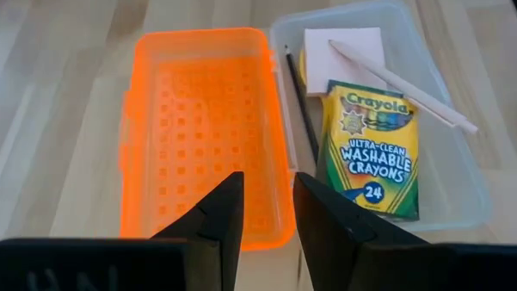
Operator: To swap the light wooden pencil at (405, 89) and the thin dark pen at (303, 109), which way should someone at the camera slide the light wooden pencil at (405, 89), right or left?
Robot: Left
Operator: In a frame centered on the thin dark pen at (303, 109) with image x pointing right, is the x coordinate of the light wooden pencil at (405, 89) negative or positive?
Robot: Positive
